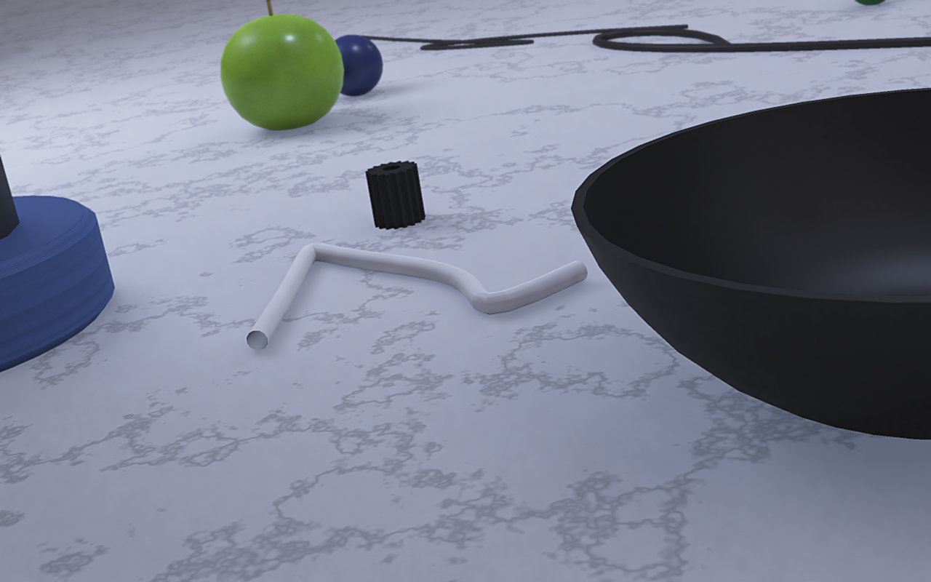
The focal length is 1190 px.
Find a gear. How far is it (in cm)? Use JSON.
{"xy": [396, 195], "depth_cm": 47.8}
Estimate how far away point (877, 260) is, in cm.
34.5
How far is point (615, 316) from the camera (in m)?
0.361
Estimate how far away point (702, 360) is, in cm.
26.1
